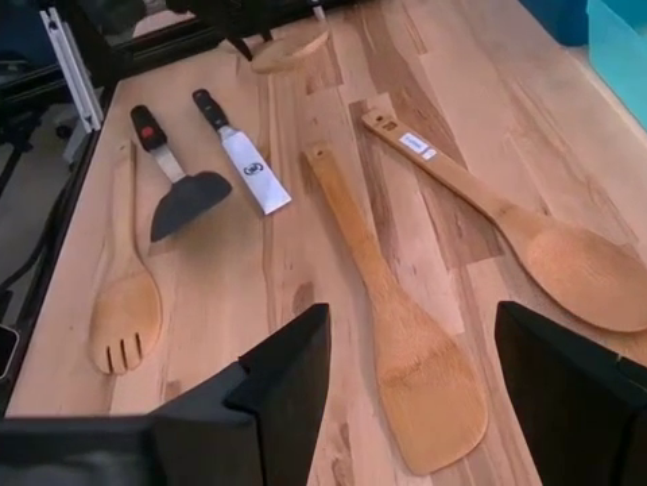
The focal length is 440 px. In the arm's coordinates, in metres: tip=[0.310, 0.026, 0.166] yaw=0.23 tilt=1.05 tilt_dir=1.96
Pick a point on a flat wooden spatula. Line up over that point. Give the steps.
Flat wooden spatula: pixel (391, 317)
Spot straight below the gripper: (484, 465)
Error right in the image ≈ -0.050 m
Error up in the image ≈ 0.096 m
Image right, in the arm's axes = (cos(yaw), sin(yaw)) = (cos(0.23), sin(0.23)) = (0.974, 0.228)
Image up, in the arm's axes = (-sin(yaw), cos(yaw)) = (-0.228, 0.974)
Move = error right × image right + error up × image up = -0.050 × (0.974, 0.228) + 0.096 × (-0.228, 0.974) = (-0.071, 0.082) m
Goal = tip + move = (0.310, 0.026) + (-0.071, 0.082) = (0.239, 0.108) m
Length of the move = √((-0.071)² + 0.082²) = 0.108 m
Lined up before the move (within 0.02 m)? 0.108 ≥ 0.02, so no
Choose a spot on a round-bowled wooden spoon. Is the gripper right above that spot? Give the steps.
Round-bowled wooden spoon: pixel (534, 228)
Spot straight below the gripper: (484, 465)
Error right in the image ≈ 0.057 m
Error up in the image ≈ 0.149 m
Image right, in the arm's axes = (cos(yaw), sin(yaw)) = (cos(0.23), sin(0.23)) = (0.974, 0.228)
Image up, in the arm's axes = (-sin(yaw), cos(yaw)) = (-0.228, 0.974)
Move = error right × image right + error up × image up = 0.057 × (0.974, 0.228) + 0.149 × (-0.228, 0.974) = (0.022, 0.158) m
Goal = tip + move = (0.310, 0.026) + (0.022, 0.158) = (0.332, 0.184) m
Length of the move = √(0.022² + 0.158²) = 0.160 m
Lined up (within 0.02 m)? 0.160 ≥ 0.02, so no
